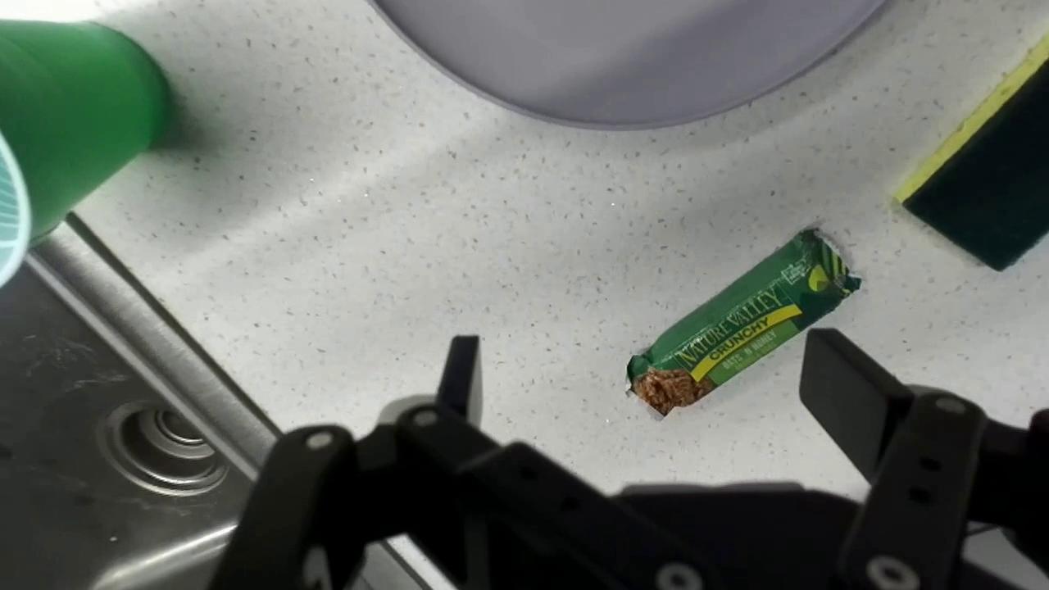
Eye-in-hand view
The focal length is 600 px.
Operator: length the green wrapper please
Robot: About 12.9cm.
Operator: How much is the width of the green wrapper?
Robot: roughly 4.0cm
Operator: Say the depth of the green wrapper.
Robot: Approximately 30.1cm.
